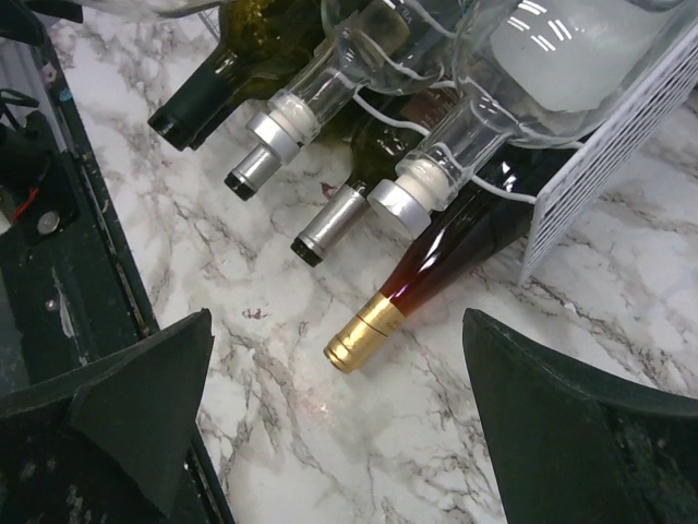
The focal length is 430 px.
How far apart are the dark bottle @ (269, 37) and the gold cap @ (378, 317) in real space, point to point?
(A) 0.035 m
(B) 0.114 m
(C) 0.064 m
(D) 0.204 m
D
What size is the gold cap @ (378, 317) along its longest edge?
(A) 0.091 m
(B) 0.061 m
B
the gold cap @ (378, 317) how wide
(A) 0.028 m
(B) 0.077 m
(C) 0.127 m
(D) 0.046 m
A
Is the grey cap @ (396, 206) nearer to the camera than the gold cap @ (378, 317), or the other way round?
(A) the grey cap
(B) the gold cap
A
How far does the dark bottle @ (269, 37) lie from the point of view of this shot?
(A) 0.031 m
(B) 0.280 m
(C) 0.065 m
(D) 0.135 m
B
